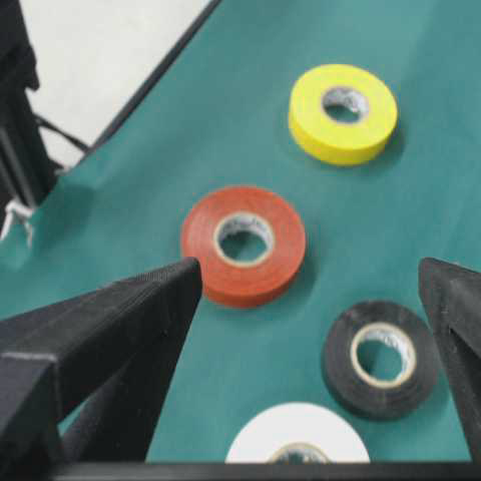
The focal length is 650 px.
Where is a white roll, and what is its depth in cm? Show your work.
Pixel: (297, 441)
Edges: (238, 432), (356, 432)
Span in pixels = 356 − 238 = 118 px
Real span ≈ 6.0 cm
Distance = focal length × real span / span in pixels = 650 × 6.0 / 118 = 33.1 cm
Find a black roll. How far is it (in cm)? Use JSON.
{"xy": [380, 358], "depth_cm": 37.6}
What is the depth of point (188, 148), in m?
0.420
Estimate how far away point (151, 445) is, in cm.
33.5
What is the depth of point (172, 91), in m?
0.438
